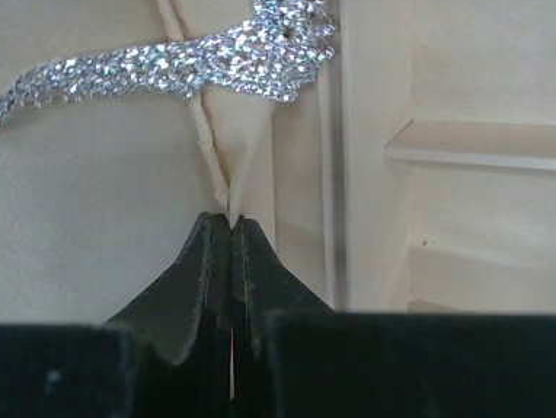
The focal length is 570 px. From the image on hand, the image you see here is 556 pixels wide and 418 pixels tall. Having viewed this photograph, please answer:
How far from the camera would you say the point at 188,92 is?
128 millimetres

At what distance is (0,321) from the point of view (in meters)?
0.12

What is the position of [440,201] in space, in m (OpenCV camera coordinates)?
(0.055, -0.003, 0.200)

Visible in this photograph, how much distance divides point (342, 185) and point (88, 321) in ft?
0.23

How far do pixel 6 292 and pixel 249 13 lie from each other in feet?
0.26

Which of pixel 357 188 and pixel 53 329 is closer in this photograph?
pixel 53 329

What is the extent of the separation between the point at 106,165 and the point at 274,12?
0.166ft

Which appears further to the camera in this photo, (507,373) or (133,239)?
(133,239)

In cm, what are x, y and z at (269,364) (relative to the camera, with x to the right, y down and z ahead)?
(-0.1, 1.0, 3.8)

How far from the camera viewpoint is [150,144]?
13.0cm

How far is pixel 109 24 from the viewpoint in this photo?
11.7cm

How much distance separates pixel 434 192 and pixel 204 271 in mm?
120

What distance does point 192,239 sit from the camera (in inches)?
4.76

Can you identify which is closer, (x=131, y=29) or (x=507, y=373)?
(x=507, y=373)

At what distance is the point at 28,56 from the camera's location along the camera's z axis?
10.6 centimetres

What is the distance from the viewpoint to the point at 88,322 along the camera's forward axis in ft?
0.44

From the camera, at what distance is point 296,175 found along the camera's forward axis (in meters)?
0.16
